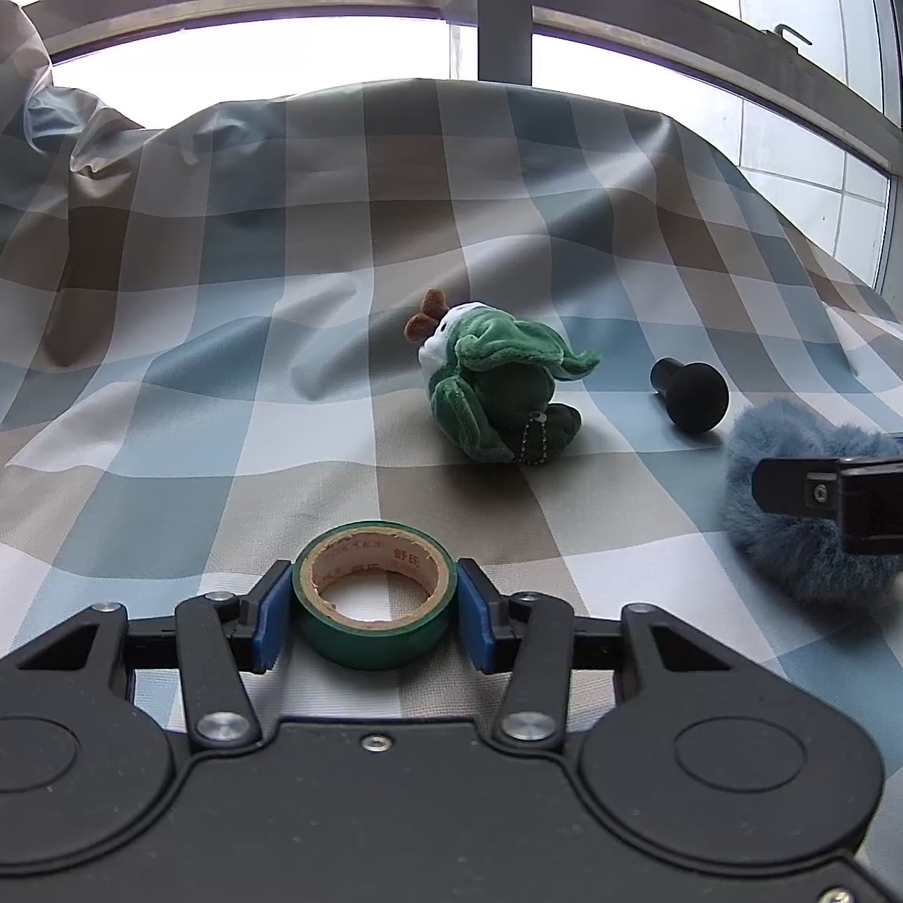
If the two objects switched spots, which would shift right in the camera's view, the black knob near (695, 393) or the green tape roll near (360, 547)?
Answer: the green tape roll
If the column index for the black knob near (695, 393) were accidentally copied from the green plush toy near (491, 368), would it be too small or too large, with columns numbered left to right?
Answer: too small
